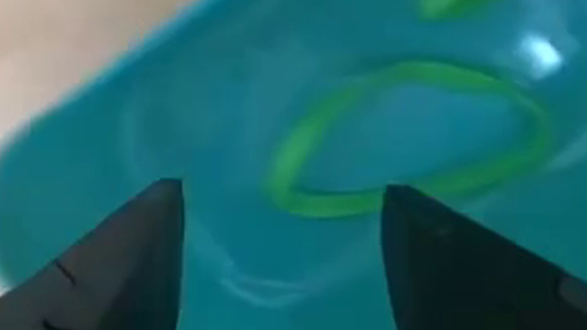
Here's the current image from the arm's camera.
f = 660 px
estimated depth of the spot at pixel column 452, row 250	8 centimetres
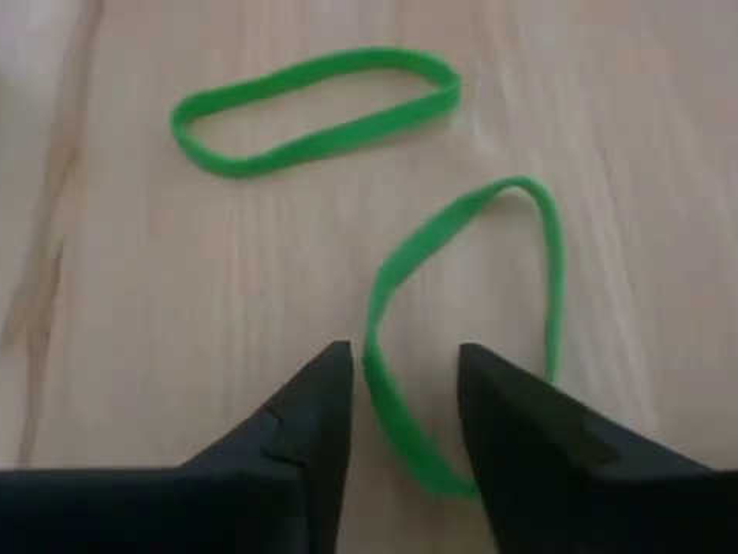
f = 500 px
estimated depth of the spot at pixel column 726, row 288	10 centimetres
